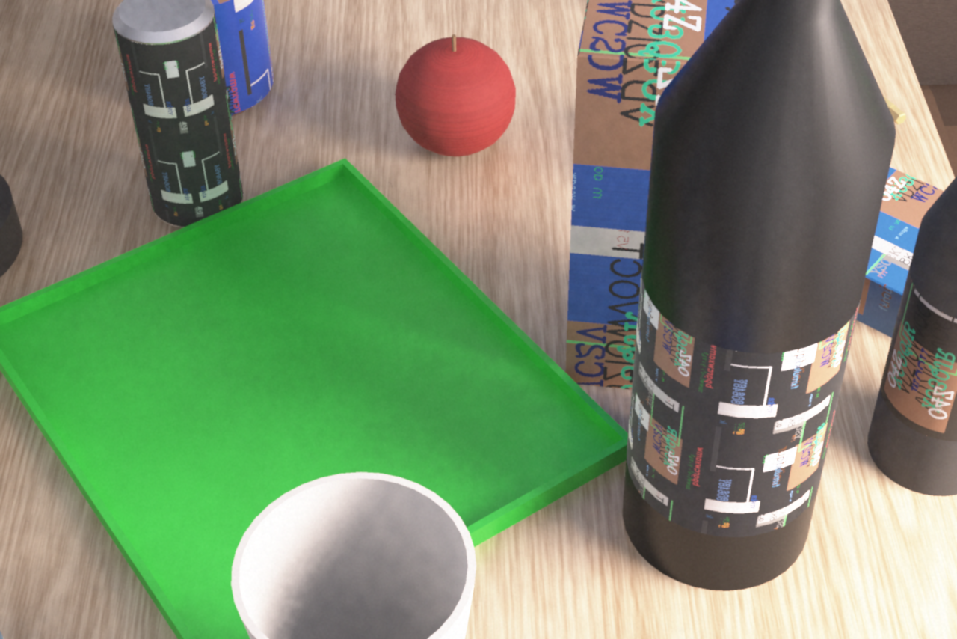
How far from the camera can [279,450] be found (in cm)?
75.8

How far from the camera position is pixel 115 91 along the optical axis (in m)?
0.978

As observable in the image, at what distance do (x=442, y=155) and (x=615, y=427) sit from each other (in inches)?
9.40

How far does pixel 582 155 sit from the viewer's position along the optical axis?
68.6cm

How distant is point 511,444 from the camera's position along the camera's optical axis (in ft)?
2.491

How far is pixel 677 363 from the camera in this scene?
61.3cm

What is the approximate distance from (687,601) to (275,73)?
1.533 feet

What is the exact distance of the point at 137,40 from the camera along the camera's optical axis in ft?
2.589

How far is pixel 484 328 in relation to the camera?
2.681ft

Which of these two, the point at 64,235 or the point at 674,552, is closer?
the point at 674,552

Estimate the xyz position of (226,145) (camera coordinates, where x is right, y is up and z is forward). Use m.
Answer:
(-0.140, 0.097, 0.854)

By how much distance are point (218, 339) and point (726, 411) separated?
310 mm

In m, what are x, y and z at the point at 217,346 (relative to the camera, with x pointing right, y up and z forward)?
(-0.137, -0.014, 0.811)

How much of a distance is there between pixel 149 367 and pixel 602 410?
0.775 ft

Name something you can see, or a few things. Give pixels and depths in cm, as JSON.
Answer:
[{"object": "can", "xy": [179, 107], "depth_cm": 81.7}]

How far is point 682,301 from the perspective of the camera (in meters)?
0.589

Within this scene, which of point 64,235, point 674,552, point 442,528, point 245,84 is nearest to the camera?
point 442,528

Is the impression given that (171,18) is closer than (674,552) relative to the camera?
No
